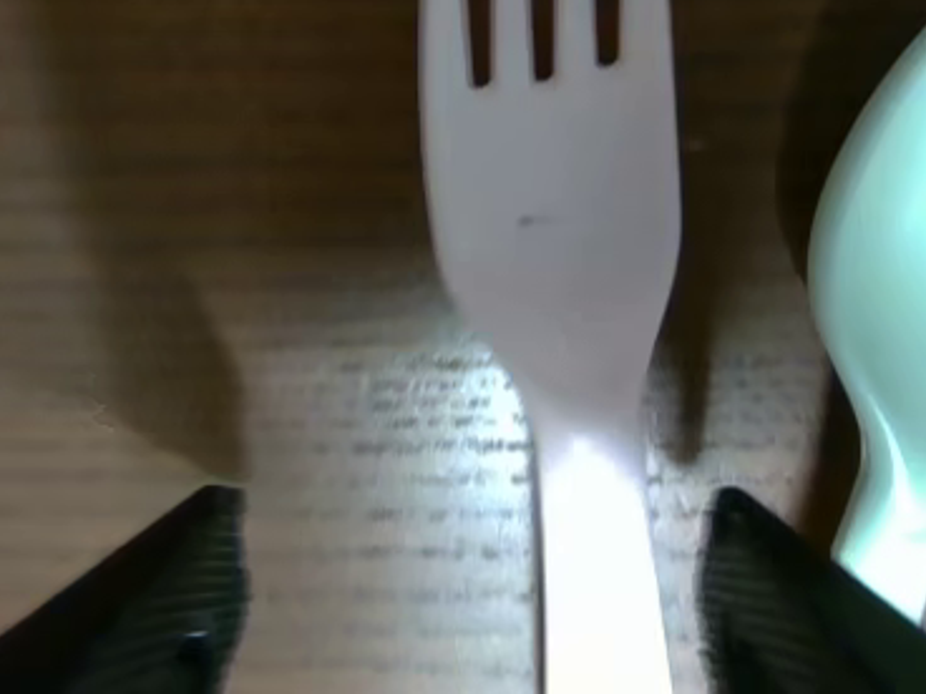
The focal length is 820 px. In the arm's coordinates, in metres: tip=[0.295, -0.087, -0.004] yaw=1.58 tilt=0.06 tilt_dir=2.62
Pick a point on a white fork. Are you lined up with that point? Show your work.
White fork: at (549, 152)
Spot straight below the gripper: (447, 477)
Gap right in the image: about 0.009 m
Gap up in the image: about 0.045 m
Image right, in the arm's axes = (cos(yaw), sin(yaw)) = (cos(1.58), sin(1.58)) = (-0.009, 1.000)
Image up, in the arm's axes = (-sin(yaw), cos(yaw)) = (-1.000, -0.009)
Move = gap right * image right + gap up * image up = 0.009 * (-0.009, 1.000) + 0.045 * (-1.000, -0.009) = (-0.045, 0.009) m
Goal = tip + move = (0.295, -0.087) + (-0.045, 0.009) = (0.250, -0.078) m
Length of the move = sqrt((-0.045)^2 + 0.009^2) = 0.046 m
Lined up (within 0.02 m)? 0.046 >= 0.02, so no
